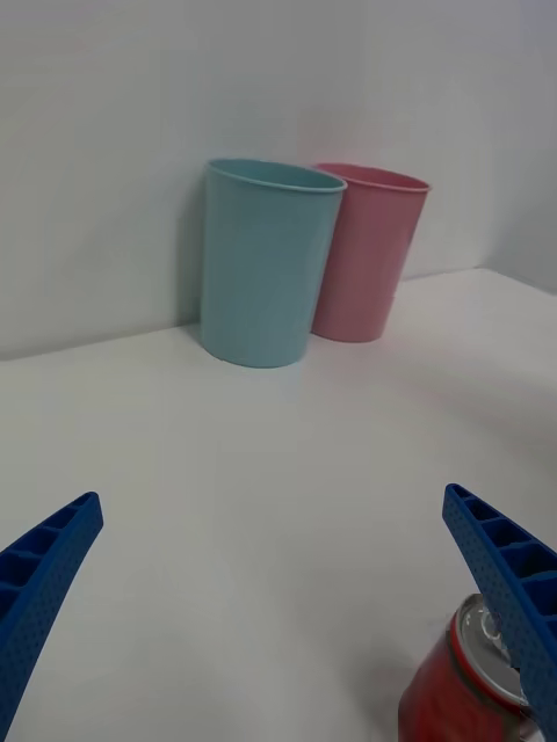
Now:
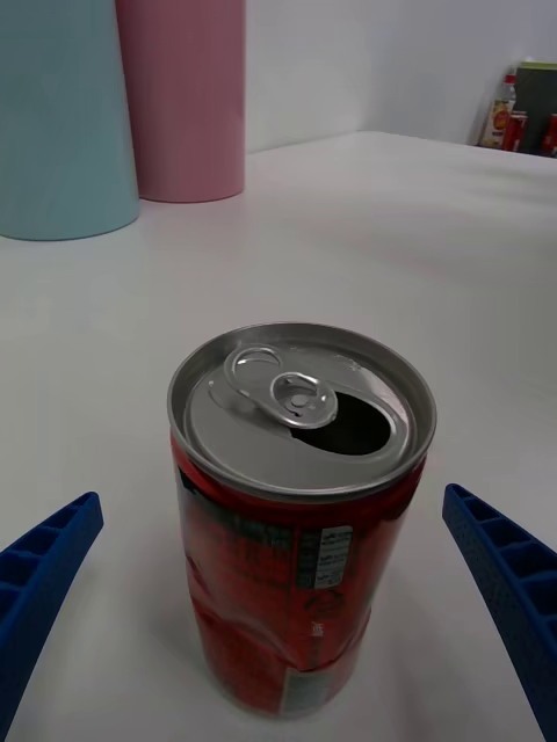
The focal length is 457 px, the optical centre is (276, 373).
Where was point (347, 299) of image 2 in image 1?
[472, 477]
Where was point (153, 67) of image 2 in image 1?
[345, 251]
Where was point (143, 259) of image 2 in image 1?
[316, 400]
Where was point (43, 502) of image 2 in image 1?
[293, 610]
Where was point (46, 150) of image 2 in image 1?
[267, 312]
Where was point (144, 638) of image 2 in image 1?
[366, 719]
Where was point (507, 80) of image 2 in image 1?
out of view
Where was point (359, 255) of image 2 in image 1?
[479, 430]
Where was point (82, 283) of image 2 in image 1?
[278, 418]
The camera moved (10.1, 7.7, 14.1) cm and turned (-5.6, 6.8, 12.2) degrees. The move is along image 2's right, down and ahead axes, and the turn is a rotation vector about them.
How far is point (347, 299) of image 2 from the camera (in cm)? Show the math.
Same point in image 1: (472, 477)
Lens distortion: small
Corrected for the turn = (472, 477) rotated by (5.6, -6.8, -12.2) degrees = (421, 392)
Disparity in y = 392 - 299 = 93 px
Pixels from centre = 392 - 373 = 19 px
Depth = (focal length · move down - pixels from centre · move ahead) / disparity = (457 · 7.7 - 19 · 14.1) / 93 = (3518.9 - 267.9) / 93 = 3251 / 93 = 35.0 cm
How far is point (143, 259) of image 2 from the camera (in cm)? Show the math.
Same point in image 1: (316, 400)
Lens distortion: small
Corrected for the turn = (316, 400) rotated by (5.6, -6.8, -12.2) degrees = (262, 352)
Disparity in x = 262 - 143 = 119 px
Pixels from centre = 262 - 276 = -14 px
Depth = (focal length · move right - pixels from centre · move ahead) / disparity = (457 · 10.1 - (-14) · 14.1) / 119 = (4615.7 - (-197.4)) / 119 = 4813.1 / 119 = 40.4 cm
